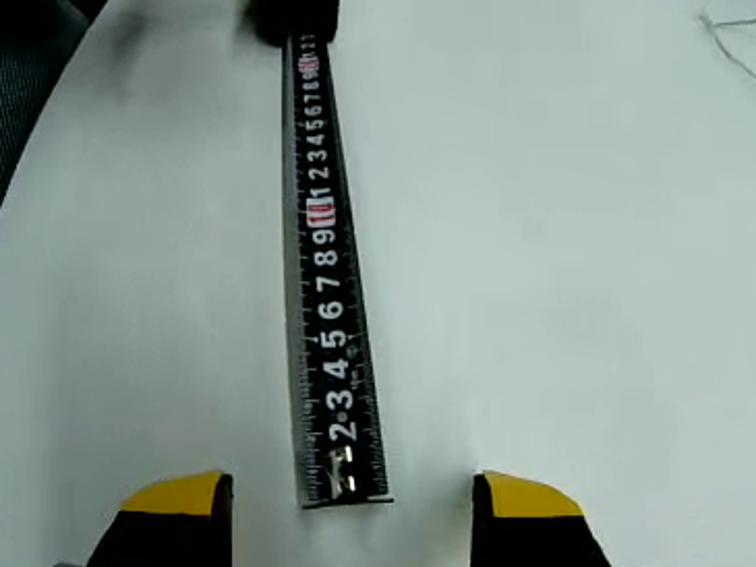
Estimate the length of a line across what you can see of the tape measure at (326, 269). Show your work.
Real span ≈ 2.4 cm
Edges: (286, 275), (356, 266)
Span in pixels = √((356 - 286)² + (275 - 266)²) = 71 px
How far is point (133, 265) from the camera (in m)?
0.16
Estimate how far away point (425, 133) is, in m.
0.19
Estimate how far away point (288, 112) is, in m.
0.19
